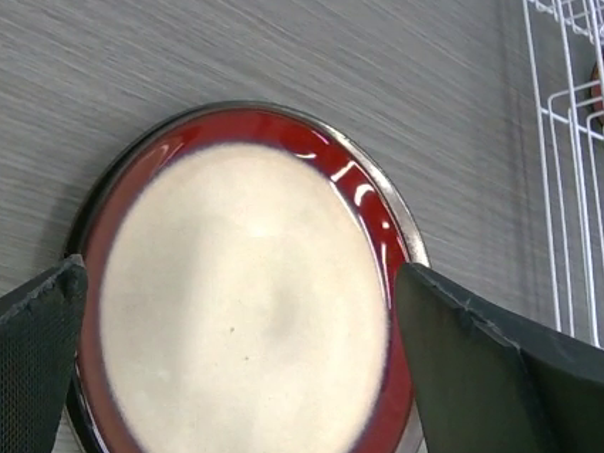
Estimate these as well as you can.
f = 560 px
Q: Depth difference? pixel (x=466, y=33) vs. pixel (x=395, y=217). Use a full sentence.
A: Along the viewing axis, pixel (x=466, y=33) lies beyond pixel (x=395, y=217) by 0.143 m.
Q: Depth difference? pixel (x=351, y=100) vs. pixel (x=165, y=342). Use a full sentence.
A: Along the viewing axis, pixel (x=351, y=100) lies beyond pixel (x=165, y=342) by 0.131 m.
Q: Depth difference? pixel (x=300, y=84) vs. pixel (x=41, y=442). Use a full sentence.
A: Along the viewing axis, pixel (x=300, y=84) lies beyond pixel (x=41, y=442) by 0.238 m.
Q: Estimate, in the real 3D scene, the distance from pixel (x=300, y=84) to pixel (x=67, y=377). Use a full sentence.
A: In the real scene, pixel (x=300, y=84) and pixel (x=67, y=377) are separated by 0.261 m, point to point.
